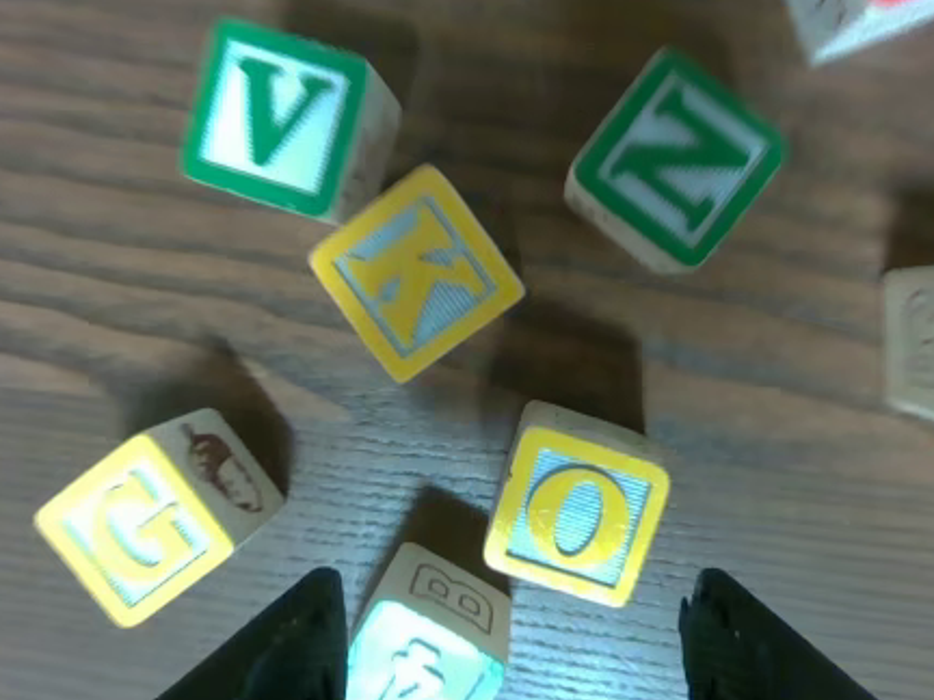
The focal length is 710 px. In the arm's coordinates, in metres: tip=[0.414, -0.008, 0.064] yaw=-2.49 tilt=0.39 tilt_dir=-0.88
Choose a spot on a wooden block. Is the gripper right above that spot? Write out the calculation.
Wooden block: at (582, 497)
Spot straight below the gripper: (507, 522)
Error right in the image ~ 0.015 m
Error up in the image ~ 0.005 m
Image right, in the arm's axes = (cos(yaw), sin(yaw)) = (cos(-2.49), sin(-2.49)) = (-0.795, -0.606)
Image up, in the arm's axes = (-sin(yaw), cos(yaw)) = (0.606, -0.795)
Move = error right * image right + error up * image up = 0.015 * (-0.795, -0.606) + 0.005 * (0.606, -0.795) = (-0.009, -0.013) m
New position = tip + move = (0.414, -0.008) + (-0.009, -0.013) = (0.405, -0.021) m
Distance to move = sqrt((-0.009)**2 + (-0.013)**2) = 0.016 m
Lined up (within 0.02 m)? 0.016 < 0.02, so yes
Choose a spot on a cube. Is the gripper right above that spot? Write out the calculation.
Cube: at (299, 113)
Spot straight below the gripper: (507, 522)
Error right in the image ~ -0.039 m
Error up in the image ~ 0.076 m
Image right, in the arm's axes = (cos(yaw), sin(yaw)) = (cos(-2.49), sin(-2.49)) = (-0.795, -0.606)
Image up, in the arm's axes = (-sin(yaw), cos(yaw)) = (0.606, -0.795)
Move = error right * image right + error up * image up = -0.039 * (-0.795, -0.606) + 0.076 * (0.606, -0.795) = (0.077, -0.037) m
New position = tip + move = (0.414, -0.008) + (0.077, -0.037) = (0.491, -0.045) m
Distance to move = sqrt(0.077**2 + (-0.037)**2) = 0.085 m
Lined up (within 0.02 m)? 0.085 >= 0.02, so no
